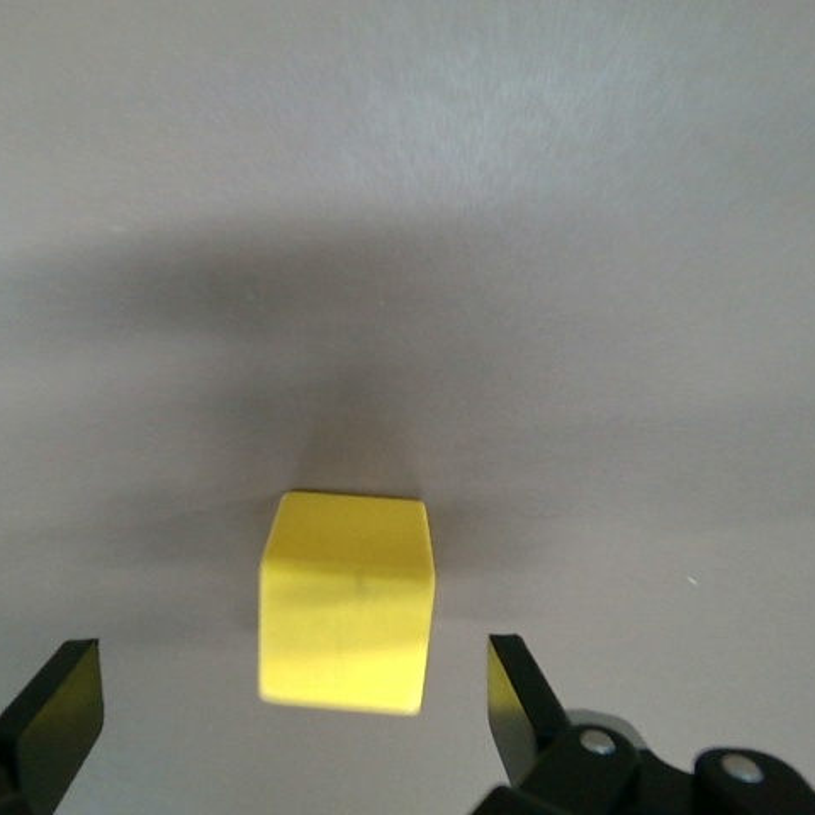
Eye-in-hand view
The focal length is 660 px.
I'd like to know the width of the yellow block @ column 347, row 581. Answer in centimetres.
5.1 cm
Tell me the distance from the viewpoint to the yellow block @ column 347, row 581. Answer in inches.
7.6 in
